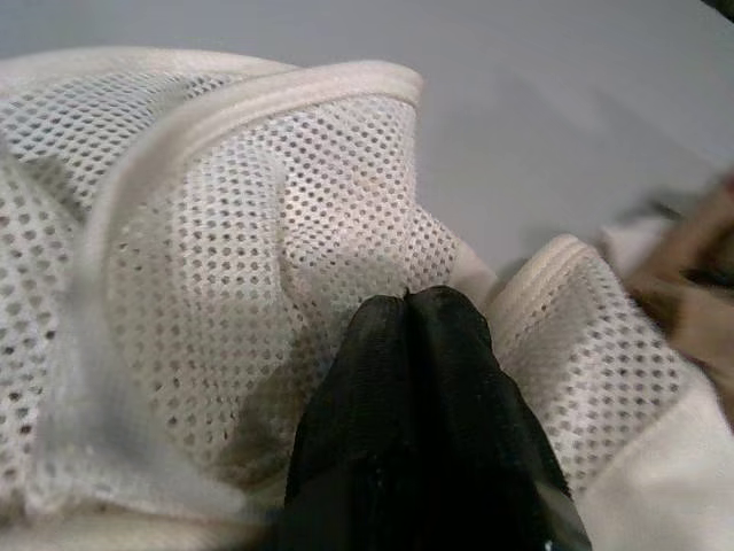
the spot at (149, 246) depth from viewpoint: 8.0 cm
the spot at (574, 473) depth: 7.6 cm
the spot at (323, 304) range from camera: 9.6 cm
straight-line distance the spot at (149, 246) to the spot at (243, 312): 2.0 cm
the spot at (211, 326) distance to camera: 8.1 cm
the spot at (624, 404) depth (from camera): 8.0 cm
